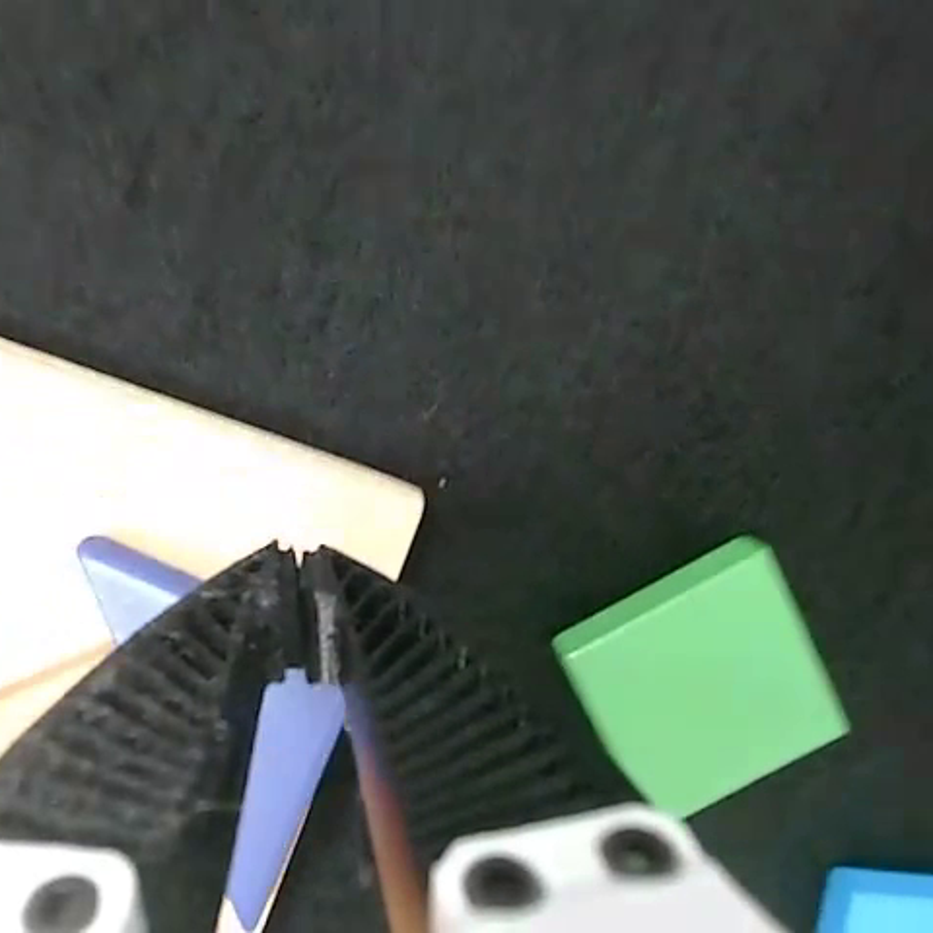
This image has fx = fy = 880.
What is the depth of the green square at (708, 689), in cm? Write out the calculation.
Actual size ≈ 3.6 cm
Endpoints: (653, 583), (756, 780)
Size in pixels = √((756 − 653)² + (780 − 583)²) = 222 px
Depth = focal length × actual size / size in pixels = 880 × 3.6 / 222 = 14.3 cm
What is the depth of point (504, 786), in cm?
8.6
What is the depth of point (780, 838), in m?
0.154
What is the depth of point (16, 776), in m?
0.086
